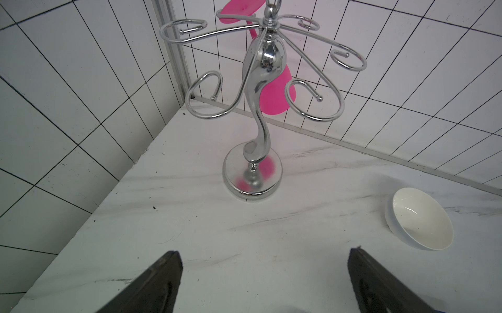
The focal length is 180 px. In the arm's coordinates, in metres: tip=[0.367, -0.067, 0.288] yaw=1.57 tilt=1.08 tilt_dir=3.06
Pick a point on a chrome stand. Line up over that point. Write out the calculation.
Chrome stand: at (255, 108)
Spot straight below the gripper: (238, 278)
Offset right in the picture ≈ 0.008 m
Offset up in the picture ≈ 0.206 m
Picture right, in the arm's axes = (cos(yaw), sin(yaw)) = (cos(1.57), sin(1.57)) = (0.001, 1.000)
Picture up, in the arm's axes = (-sin(yaw), cos(yaw)) = (-1.000, 0.001)
Move = offset right * picture right + offset up * picture up = 0.008 * (0.001, 1.000) + 0.206 * (-1.000, 0.001) = (-0.206, 0.008) m
Target = tip + move = (0.367, -0.067) + (-0.206, 0.008) = (0.161, -0.059) m
Distance to move = sqrt((-0.206)^2 + 0.008^2) = 0.206 m
Lined up before moving (within 0.02 m)? 0.206 >= 0.02, so no
